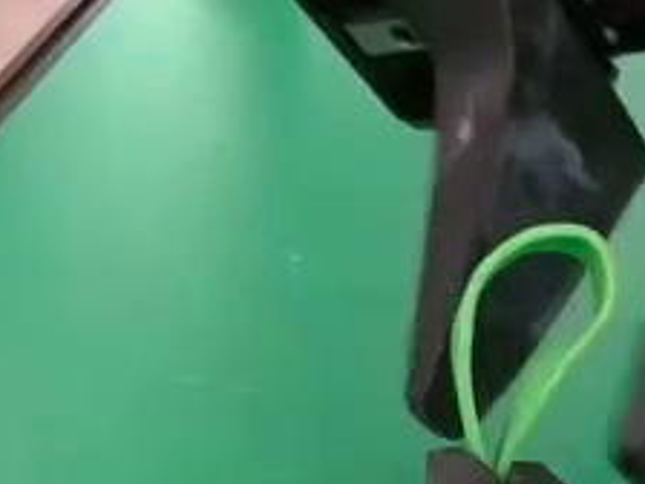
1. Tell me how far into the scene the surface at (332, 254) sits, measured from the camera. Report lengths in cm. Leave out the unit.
30.7
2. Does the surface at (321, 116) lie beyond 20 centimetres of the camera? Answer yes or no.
Yes.
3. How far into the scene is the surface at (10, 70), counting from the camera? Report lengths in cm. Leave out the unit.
38.1
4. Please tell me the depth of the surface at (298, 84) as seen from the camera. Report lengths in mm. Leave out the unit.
375
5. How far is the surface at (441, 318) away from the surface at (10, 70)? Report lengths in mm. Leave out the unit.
298
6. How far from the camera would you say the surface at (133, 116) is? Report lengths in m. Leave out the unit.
0.368
